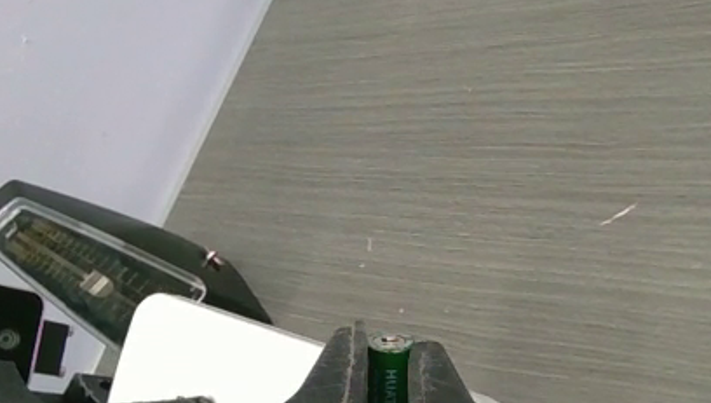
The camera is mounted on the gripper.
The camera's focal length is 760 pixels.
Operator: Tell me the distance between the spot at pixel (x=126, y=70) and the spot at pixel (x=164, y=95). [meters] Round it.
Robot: About 0.05 meters.
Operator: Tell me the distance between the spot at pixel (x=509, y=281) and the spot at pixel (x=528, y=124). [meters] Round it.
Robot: About 0.12 meters.
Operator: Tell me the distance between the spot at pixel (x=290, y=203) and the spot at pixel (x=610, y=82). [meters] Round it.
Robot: About 0.28 meters.
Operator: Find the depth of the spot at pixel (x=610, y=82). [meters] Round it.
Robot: About 0.53 meters.
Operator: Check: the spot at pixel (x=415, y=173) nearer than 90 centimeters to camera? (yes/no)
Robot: Yes.
